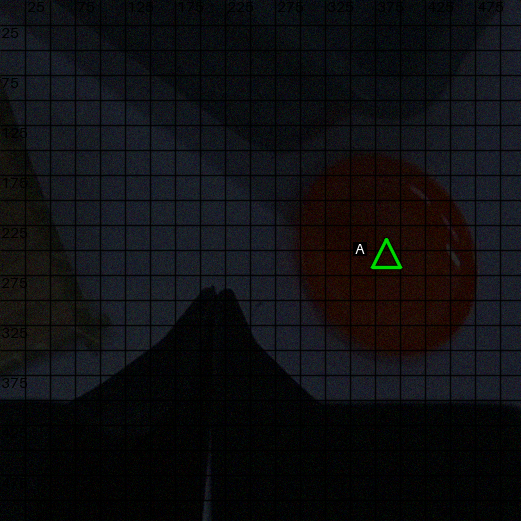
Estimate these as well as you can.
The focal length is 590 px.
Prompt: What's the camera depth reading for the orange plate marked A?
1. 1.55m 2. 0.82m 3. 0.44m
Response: 3

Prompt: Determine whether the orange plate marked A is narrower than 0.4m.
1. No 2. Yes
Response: 2

